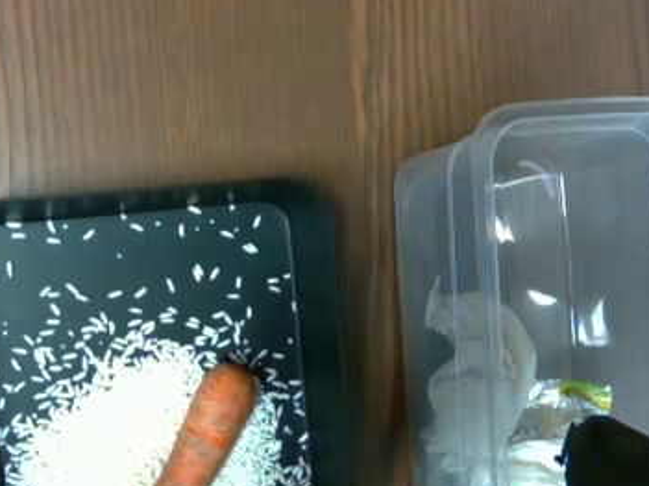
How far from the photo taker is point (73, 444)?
0.926ft

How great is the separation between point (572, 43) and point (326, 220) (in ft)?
0.665

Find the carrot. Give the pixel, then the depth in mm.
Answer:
(193, 472), 281 mm

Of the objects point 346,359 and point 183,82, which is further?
point 346,359

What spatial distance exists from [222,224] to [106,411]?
10.9 centimetres

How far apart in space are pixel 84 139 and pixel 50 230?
46 mm

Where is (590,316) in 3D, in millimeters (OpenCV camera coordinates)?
(158, 44, 370)

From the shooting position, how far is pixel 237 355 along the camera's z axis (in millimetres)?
309

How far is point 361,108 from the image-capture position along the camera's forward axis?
33.2 centimetres

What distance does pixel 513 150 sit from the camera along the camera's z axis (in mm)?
351

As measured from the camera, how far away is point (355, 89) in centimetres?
33.0

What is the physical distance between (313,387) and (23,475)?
148mm

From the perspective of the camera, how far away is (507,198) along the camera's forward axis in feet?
1.180

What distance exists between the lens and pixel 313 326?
0.316m

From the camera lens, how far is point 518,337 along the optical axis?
32.4cm

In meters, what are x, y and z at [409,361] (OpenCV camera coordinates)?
(0.047, 0.066, 0.342)

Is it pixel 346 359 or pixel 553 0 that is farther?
pixel 553 0

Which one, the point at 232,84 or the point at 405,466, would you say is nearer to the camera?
the point at 232,84
